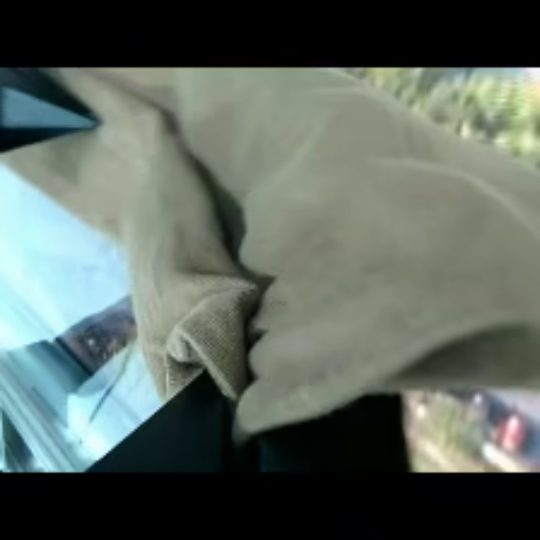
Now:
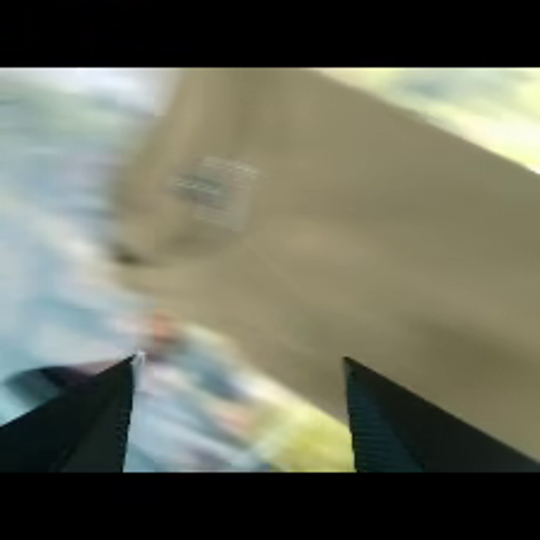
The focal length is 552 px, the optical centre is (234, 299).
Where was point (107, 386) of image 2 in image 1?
on the gripper
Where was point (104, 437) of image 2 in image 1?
on the gripper
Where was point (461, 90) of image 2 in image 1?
out of view
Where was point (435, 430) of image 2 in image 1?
on the gripper
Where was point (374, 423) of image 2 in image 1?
on the gripper
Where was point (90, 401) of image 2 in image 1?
on the gripper
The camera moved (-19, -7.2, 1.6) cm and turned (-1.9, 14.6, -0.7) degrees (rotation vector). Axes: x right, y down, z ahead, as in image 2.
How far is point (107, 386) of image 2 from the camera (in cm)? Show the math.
Match in image 1: it moves with the camera, so can't triangulate
Estimated depth ≈ 17.1 cm
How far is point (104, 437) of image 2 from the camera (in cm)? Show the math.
Match in image 1: it moves with the camera, so can't triangulate
Estimated depth ≈ 17.2 cm
